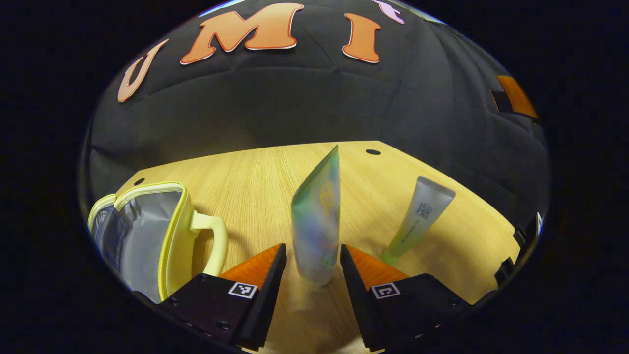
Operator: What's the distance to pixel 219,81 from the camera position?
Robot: 31 cm
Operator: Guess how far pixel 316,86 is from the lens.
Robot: 44 cm
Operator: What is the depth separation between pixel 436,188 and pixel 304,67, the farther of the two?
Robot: 28 cm
